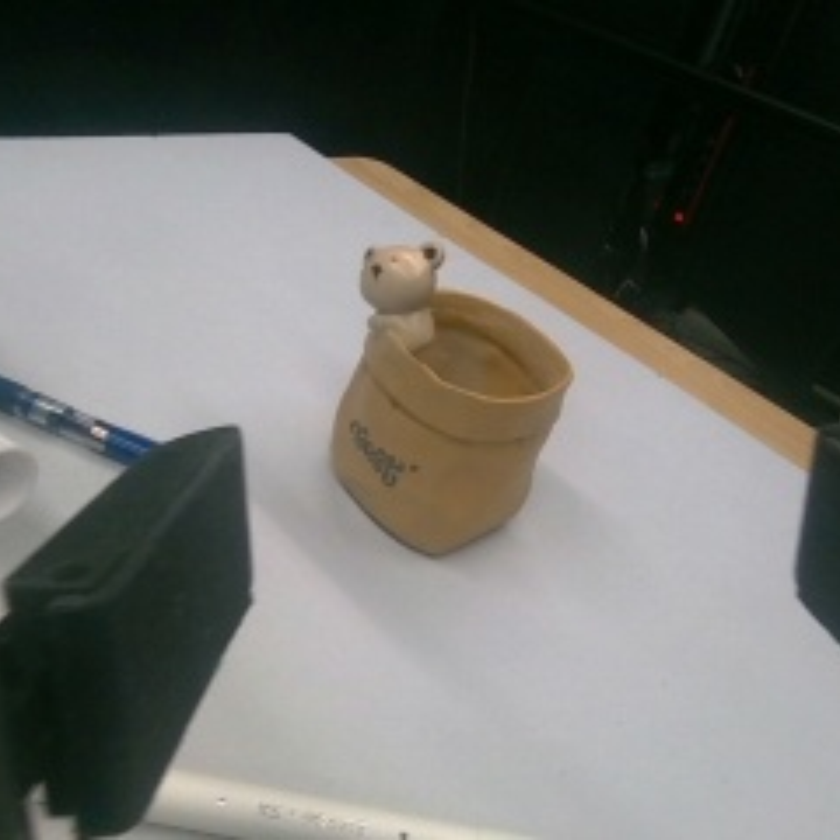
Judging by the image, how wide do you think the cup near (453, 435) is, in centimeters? around 7.9 cm
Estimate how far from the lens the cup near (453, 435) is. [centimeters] around 26.1 cm
